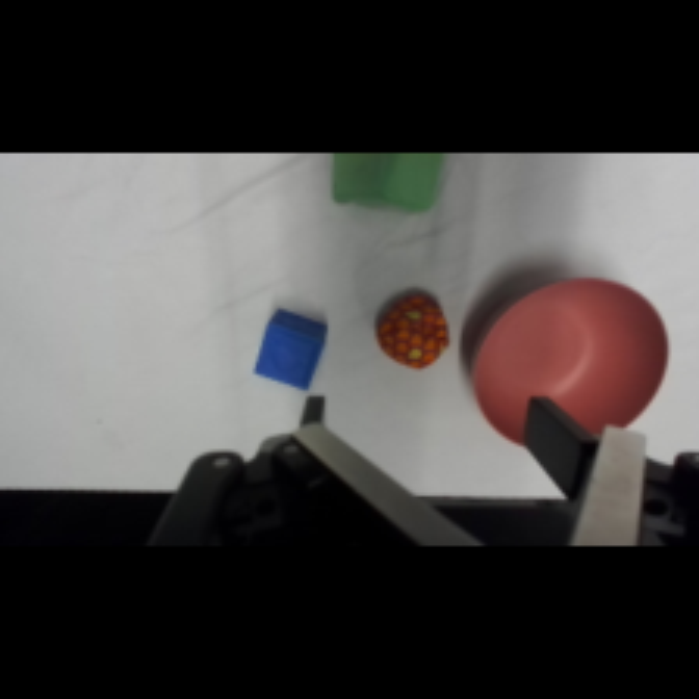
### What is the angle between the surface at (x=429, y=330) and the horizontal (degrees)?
40°.

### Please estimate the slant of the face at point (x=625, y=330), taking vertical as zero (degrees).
29°.

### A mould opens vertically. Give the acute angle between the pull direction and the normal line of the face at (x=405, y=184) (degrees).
30°.

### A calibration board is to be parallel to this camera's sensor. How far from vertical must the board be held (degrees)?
71°.

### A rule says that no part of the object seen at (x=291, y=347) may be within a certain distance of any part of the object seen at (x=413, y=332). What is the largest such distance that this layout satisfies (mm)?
53 millimetres.

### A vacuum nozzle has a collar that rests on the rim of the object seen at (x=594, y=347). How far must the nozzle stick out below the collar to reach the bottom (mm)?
56 millimetres.

